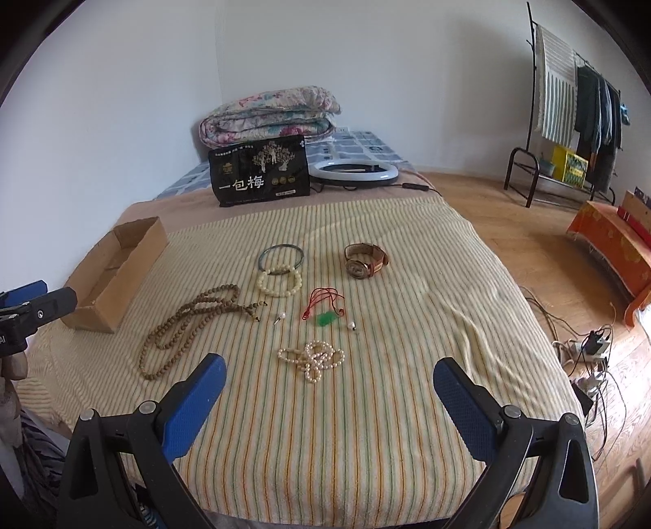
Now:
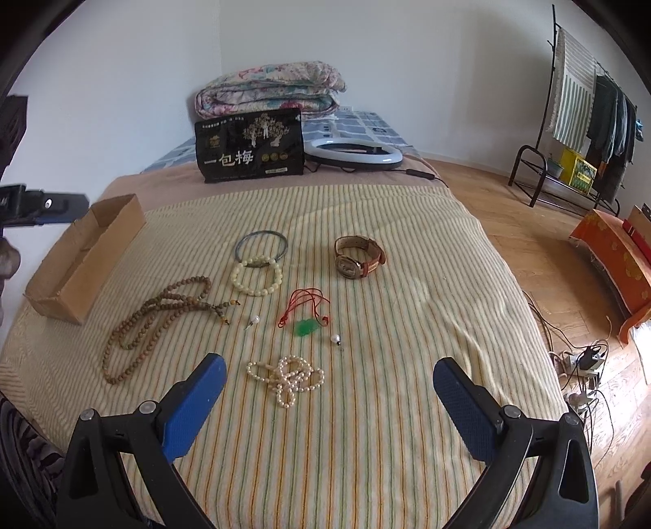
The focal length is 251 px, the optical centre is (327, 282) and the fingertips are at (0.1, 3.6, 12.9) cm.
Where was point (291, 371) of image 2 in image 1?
[316, 353]
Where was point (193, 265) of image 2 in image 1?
[220, 276]
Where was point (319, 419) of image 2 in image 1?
[342, 390]
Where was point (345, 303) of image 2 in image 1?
[357, 297]
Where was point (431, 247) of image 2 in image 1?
[428, 248]
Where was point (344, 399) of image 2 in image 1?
[362, 372]
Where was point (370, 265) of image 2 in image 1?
[375, 266]
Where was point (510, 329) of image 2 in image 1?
[502, 310]
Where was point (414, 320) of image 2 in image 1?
[416, 307]
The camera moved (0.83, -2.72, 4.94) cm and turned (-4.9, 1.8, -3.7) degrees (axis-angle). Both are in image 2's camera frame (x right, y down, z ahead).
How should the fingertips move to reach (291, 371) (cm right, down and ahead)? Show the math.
Same point in image 1: (316, 353)
Lens distortion: small
Without the rotation = (316, 353) rotated by (4.9, -1.8, 3.7) degrees = (305, 329)
Shift in y = 329 − 371 = -42 px
Pixels from centre = 329 − 282 = 47 px
Depth = (focal length × move down − pixels from centre × move ahead) / shift = (251 × (-2.72) − 47 × 4.94) / (-42) = (-682.72 − 232.18) / (-42) = -914.9 / (-42) = 21.8 cm
Right of the camera ≈ -3.3 cm
Down from the camera ≈ 8.1 cm
Offset = (right, down, depth) − fingertips = (-3.3, 8.1, 21.8) − (0.1, 3.6, 12.9) = (-3.4, 4.5, 8.9) cm
Is that point where the fingertips would close? no
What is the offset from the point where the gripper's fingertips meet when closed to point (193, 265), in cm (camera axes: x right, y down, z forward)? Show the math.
Same point in image 1: (220, 276)
Lens distortion: too large to triangulate
Estimated depth ≈ 29.8 cm
Right of the camera ≈ -17.8 cm
Down from the camera ≈ -2.3 cm
Offset = (right, down, depth) − fingertips = (-17.8, -2.3, 29.8) − (0.1, 3.6, 12.9) = (-17.9, -5.9, 16.9) cm
Is that point where the fingertips would close? no
